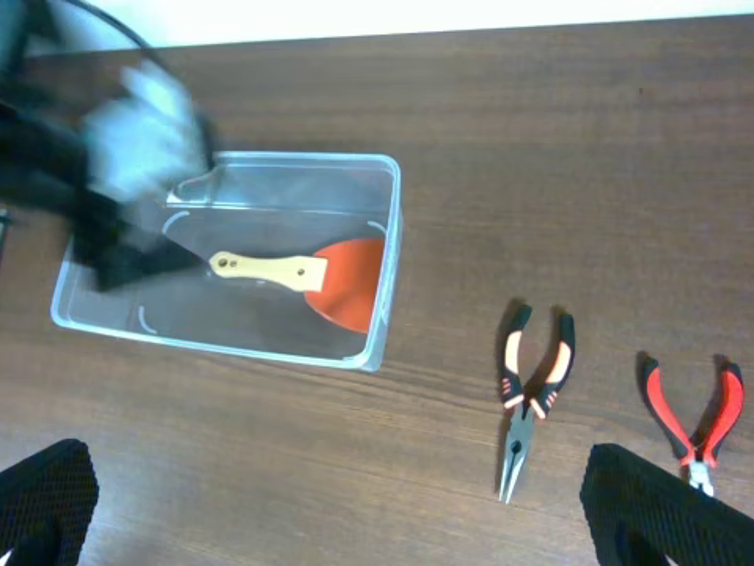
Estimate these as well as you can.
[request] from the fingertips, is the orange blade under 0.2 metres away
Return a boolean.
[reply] false
